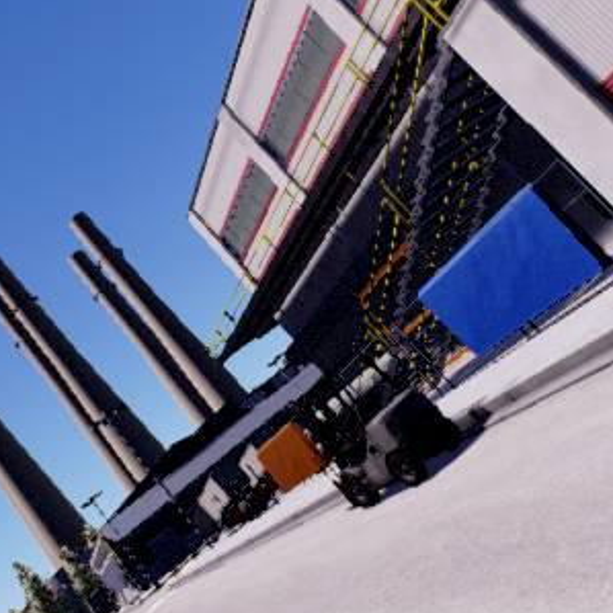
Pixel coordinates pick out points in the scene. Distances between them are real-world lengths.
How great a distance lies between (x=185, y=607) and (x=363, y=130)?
1687 centimetres

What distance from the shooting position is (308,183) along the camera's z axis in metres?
28.6

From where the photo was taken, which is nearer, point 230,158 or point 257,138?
point 257,138

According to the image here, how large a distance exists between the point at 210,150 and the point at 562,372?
26197 millimetres

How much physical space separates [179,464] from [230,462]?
16180 millimetres

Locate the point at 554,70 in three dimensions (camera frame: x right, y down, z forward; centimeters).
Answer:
(367, -351, 1042)

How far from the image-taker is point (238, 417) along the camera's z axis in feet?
252

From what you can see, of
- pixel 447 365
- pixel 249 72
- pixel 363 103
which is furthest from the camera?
pixel 249 72

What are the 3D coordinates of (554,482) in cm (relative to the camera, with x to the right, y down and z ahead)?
(209, 152, 571)

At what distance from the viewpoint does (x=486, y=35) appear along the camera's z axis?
428 inches

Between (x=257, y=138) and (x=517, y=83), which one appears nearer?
(x=517, y=83)

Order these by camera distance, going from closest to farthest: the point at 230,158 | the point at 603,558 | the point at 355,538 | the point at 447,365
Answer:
the point at 603,558
the point at 355,538
the point at 447,365
the point at 230,158

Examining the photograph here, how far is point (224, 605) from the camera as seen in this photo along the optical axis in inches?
561

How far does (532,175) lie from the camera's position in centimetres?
2116

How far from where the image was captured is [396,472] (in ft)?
33.4

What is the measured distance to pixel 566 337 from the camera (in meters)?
10.0

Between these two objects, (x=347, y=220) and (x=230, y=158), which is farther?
(x=230, y=158)

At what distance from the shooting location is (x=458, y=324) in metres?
14.5

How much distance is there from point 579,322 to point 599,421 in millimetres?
4358

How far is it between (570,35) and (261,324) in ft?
92.5

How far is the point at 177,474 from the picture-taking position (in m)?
69.5

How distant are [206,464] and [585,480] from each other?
65.8m

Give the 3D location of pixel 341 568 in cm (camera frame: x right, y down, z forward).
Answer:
(44, 360, 883)
